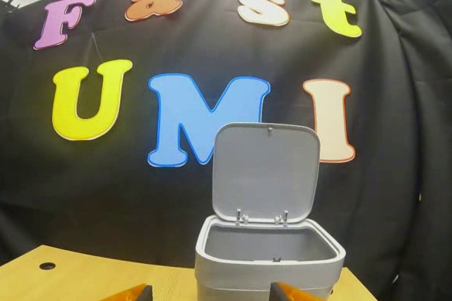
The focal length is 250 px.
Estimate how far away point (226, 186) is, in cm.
44.8
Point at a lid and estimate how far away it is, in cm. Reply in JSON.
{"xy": [266, 172], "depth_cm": 43.5}
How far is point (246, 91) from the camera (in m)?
0.65
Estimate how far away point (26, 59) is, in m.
0.59
